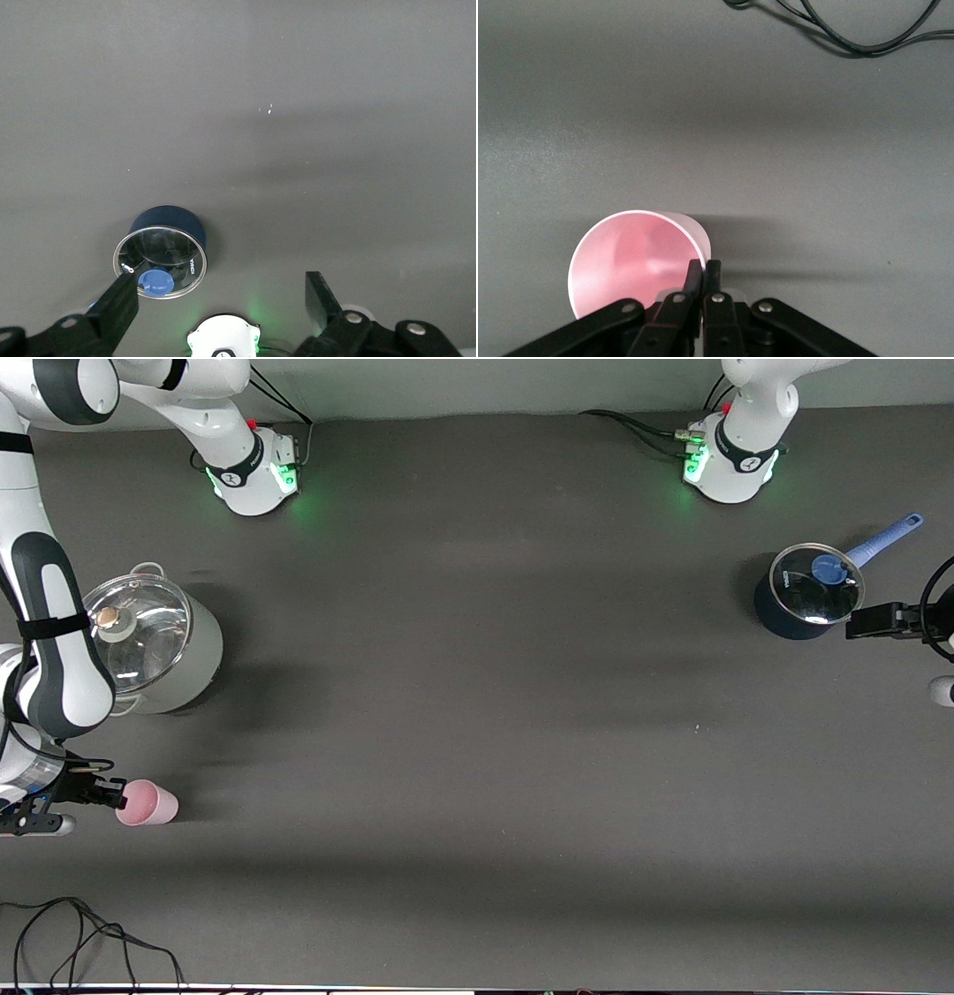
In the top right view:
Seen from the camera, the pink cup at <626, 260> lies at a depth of 191 mm.
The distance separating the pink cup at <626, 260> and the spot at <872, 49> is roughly 242 mm.
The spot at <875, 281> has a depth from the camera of 225 mm.
